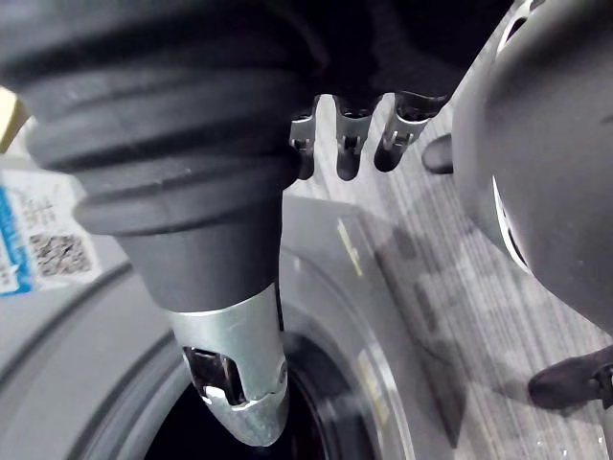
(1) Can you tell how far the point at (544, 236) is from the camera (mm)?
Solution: Around 184 millimetres
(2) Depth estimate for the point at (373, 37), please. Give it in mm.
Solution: Around 62 millimetres
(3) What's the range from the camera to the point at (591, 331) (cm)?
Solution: Around 45.5 centimetres
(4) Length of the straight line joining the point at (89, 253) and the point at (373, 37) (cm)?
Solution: Around 17.5 centimetres
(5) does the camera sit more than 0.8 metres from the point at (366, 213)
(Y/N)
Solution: N
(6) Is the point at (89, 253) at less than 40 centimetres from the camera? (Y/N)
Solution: Y
